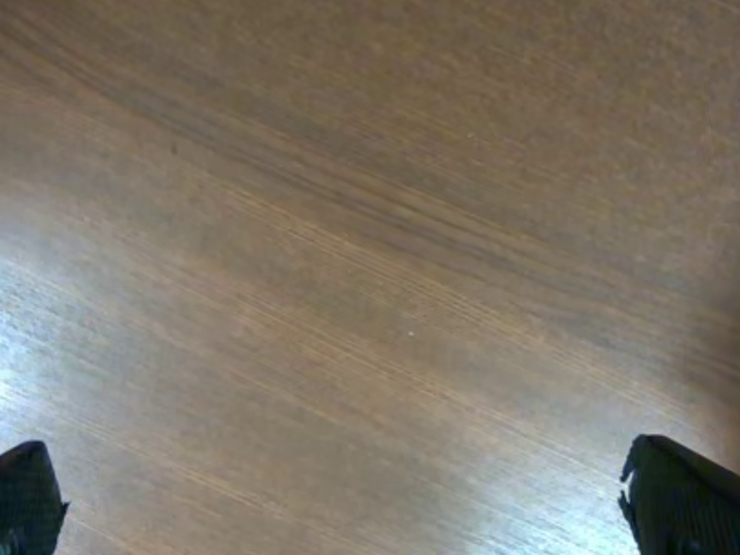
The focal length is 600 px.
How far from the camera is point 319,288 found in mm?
315

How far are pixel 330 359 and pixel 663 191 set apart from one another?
189 millimetres

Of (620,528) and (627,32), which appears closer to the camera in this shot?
(627,32)

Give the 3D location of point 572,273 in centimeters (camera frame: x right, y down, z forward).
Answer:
(10.3, -0.2, 30.6)

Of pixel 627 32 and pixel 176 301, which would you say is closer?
pixel 627 32

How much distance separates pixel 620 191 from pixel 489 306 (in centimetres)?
8.6

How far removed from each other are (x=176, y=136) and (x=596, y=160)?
0.213m

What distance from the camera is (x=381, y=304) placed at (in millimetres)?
315

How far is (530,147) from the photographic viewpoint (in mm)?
295

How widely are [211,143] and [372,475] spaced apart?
0.658 feet

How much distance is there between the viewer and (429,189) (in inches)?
11.89

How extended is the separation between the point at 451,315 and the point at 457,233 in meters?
0.043

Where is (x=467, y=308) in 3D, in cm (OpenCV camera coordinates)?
(5.1, 1.6, 31.3)

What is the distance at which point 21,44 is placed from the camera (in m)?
0.300

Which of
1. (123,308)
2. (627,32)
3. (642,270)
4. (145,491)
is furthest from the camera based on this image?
(145,491)

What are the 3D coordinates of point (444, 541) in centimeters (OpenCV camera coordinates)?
(4.2, 14.9, 34.0)

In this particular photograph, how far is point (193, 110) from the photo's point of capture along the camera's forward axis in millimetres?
301

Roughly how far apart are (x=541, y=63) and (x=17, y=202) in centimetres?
28.4

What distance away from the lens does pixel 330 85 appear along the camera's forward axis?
29.5 cm

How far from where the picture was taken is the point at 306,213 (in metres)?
0.308

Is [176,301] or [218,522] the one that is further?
[218,522]

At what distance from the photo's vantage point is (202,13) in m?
0.292

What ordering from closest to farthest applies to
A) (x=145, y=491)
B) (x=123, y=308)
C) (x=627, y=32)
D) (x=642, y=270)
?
1. (x=627, y=32)
2. (x=642, y=270)
3. (x=123, y=308)
4. (x=145, y=491)
